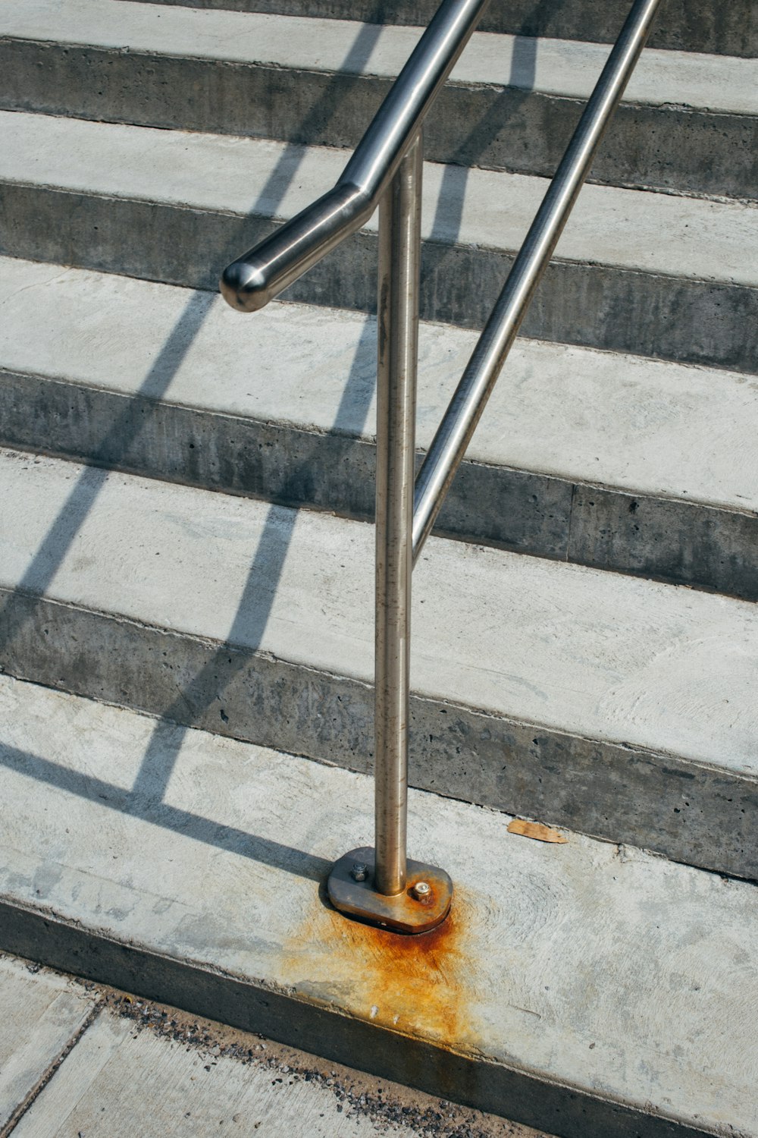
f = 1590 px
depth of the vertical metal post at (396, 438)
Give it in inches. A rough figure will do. 60 inches
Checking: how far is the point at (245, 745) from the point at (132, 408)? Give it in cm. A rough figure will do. 53 centimetres
